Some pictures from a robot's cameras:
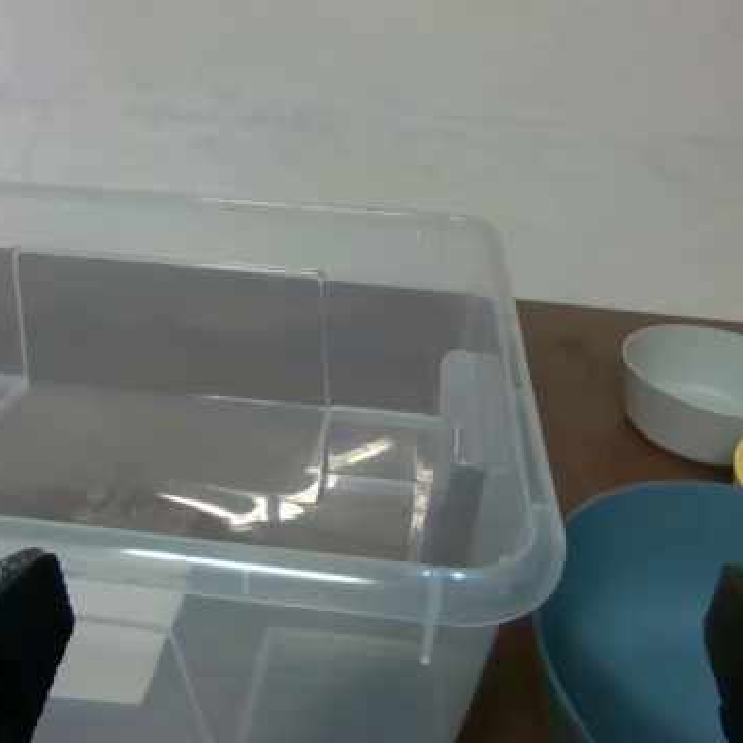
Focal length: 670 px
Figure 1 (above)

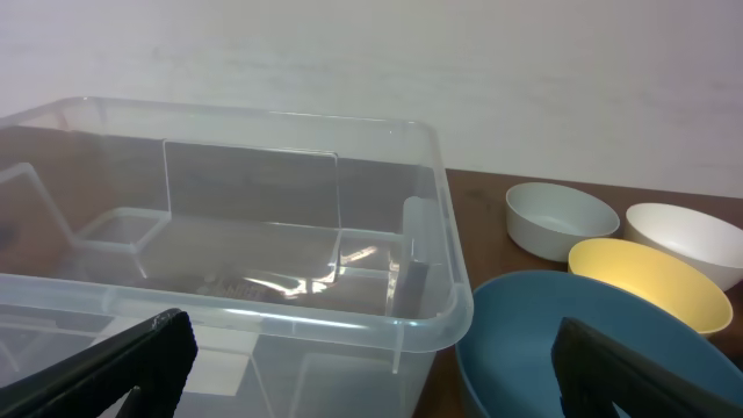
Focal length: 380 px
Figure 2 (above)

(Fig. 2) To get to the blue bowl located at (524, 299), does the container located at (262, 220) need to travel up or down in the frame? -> down
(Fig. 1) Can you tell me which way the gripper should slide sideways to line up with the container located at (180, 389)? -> left
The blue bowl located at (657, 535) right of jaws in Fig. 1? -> Yes
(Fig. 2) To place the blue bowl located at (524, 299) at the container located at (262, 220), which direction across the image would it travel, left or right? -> left
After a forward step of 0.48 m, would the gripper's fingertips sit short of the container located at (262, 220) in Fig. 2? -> No
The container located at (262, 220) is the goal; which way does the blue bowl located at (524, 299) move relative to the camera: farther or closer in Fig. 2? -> farther
